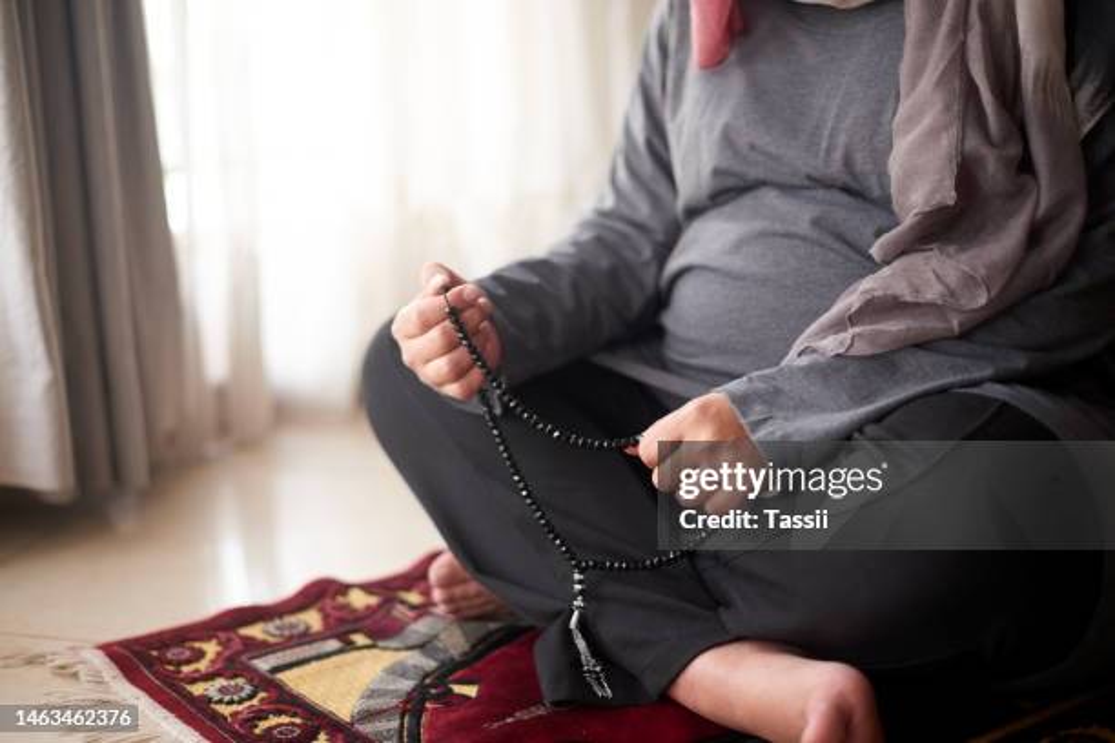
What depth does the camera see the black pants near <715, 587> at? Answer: 1.350 meters.
